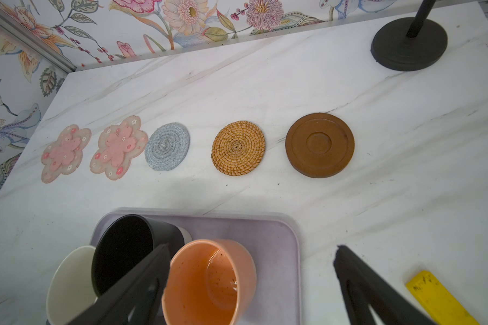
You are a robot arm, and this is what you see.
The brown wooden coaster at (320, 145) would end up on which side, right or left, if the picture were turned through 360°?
Right.
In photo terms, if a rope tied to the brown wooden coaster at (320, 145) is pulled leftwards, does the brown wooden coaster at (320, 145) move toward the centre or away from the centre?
Toward the centre.
